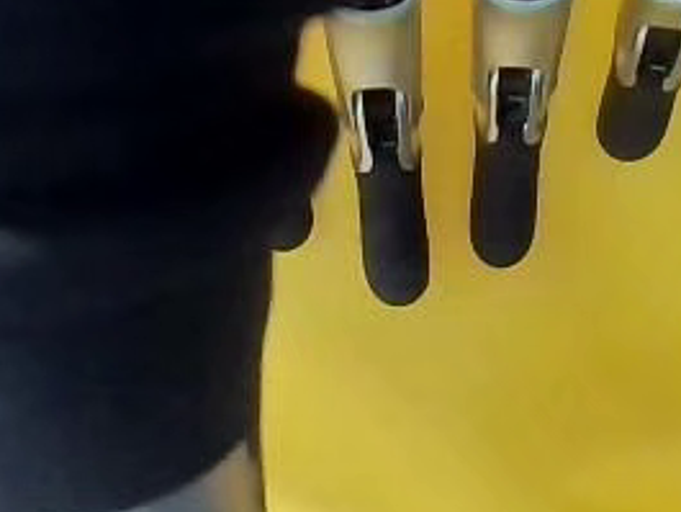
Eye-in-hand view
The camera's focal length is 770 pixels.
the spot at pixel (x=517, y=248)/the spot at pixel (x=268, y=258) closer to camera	the spot at pixel (x=268, y=258)
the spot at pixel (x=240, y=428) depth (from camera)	2.8in
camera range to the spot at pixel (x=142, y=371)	2.4in
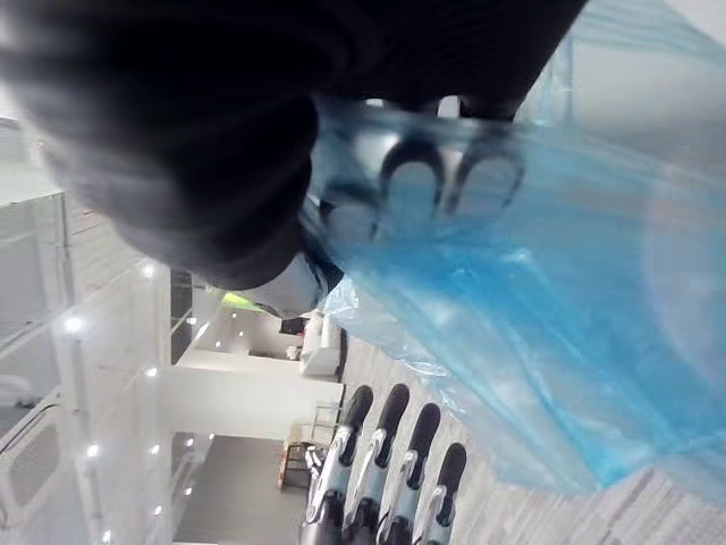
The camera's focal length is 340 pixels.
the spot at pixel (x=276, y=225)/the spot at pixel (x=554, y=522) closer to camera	the spot at pixel (x=276, y=225)
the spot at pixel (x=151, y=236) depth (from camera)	2.7in
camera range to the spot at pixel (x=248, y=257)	3.1in
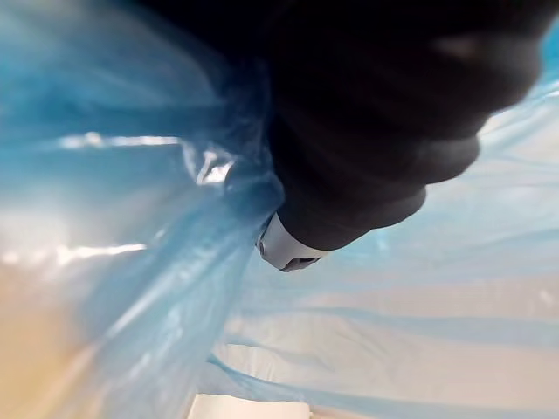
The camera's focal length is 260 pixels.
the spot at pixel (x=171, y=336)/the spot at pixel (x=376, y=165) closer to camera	the spot at pixel (x=376, y=165)
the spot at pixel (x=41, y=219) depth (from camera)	3.2in
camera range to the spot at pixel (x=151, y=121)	3.4in
